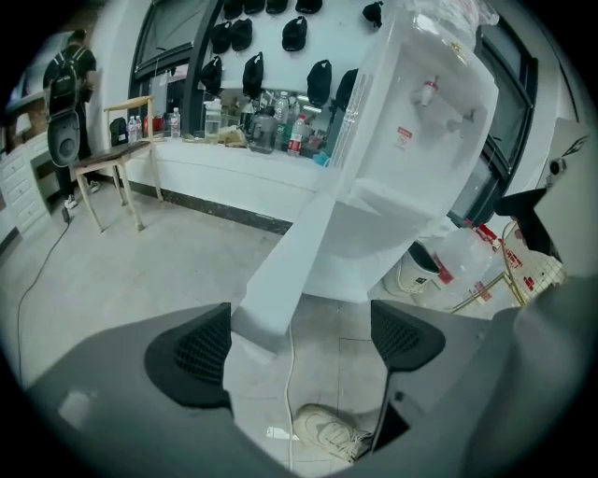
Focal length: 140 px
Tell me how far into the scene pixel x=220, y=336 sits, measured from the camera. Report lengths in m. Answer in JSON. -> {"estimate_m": 0.068}
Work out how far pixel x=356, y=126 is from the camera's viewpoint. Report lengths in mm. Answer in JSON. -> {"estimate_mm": 211}
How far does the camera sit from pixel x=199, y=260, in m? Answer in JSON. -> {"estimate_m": 0.531}
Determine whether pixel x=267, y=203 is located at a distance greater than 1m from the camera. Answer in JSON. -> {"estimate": false}
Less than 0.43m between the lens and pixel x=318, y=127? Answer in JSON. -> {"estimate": false}
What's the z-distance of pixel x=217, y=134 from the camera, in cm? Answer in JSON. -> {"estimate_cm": 61.0}
